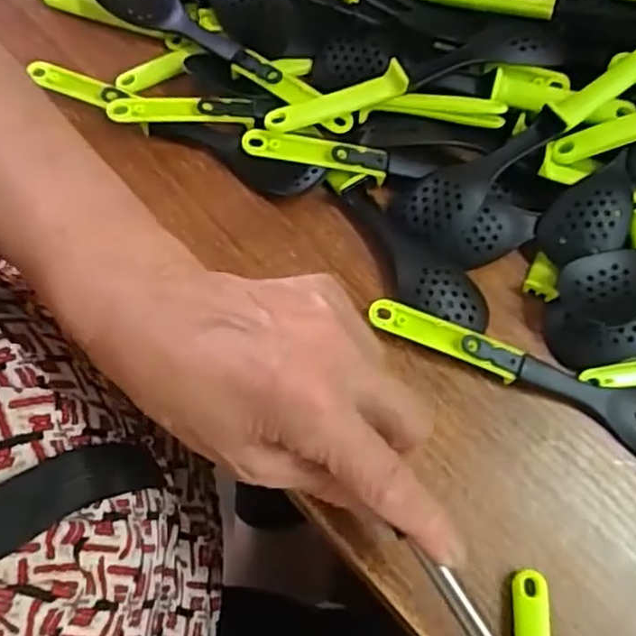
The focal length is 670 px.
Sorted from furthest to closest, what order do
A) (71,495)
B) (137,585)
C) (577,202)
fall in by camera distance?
(577,202), (137,585), (71,495)

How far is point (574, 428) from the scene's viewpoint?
324mm

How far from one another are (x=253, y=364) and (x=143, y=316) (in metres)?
0.051

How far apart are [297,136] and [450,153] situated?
0.270 ft

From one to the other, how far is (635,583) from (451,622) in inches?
3.39

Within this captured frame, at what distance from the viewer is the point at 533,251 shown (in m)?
0.356

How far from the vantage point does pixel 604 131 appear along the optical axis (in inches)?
13.72

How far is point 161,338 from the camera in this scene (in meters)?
0.252

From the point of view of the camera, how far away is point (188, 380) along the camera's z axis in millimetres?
243

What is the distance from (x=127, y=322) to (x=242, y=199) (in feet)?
0.416

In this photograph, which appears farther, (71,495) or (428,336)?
(428,336)

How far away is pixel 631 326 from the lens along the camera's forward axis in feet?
1.066

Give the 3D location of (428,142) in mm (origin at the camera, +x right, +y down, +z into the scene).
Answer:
(59, -94, 356)

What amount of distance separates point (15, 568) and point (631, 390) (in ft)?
0.926

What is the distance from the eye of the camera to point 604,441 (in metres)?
0.323

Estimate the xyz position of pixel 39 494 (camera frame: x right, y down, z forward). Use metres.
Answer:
(-0.109, 0.069, 0.266)

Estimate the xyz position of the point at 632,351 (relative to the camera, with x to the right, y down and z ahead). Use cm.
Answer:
(15.3, 1.6, 32.8)

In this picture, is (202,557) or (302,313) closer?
(302,313)

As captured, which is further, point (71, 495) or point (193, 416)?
point (71, 495)

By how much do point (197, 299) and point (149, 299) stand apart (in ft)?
0.060

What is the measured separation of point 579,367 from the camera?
334 millimetres

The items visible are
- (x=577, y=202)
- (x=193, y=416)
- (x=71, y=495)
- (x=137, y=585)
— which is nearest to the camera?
(x=193, y=416)

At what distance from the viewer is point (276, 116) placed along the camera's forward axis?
0.347 metres
